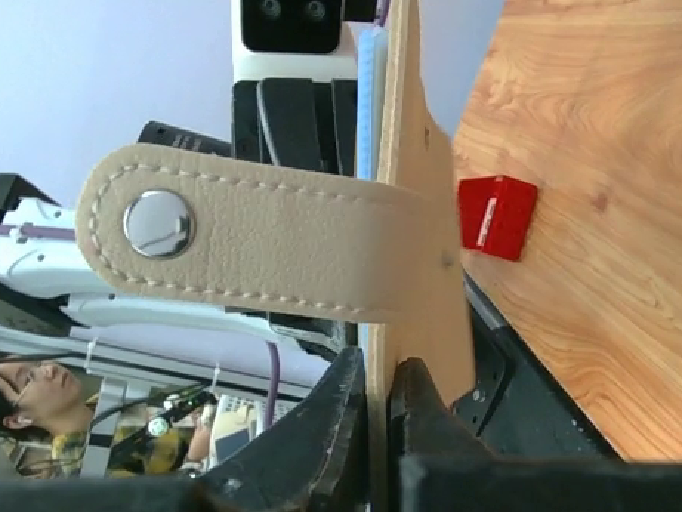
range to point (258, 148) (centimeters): 26.4
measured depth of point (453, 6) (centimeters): 73.2
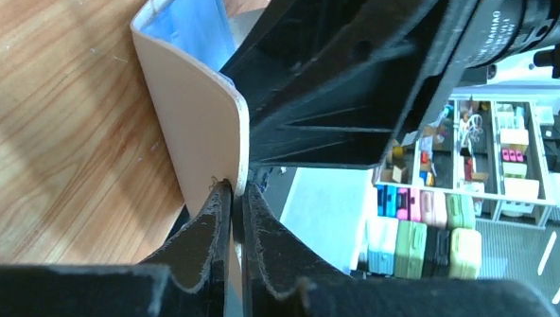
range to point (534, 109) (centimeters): 474.8
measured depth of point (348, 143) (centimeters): 19.2
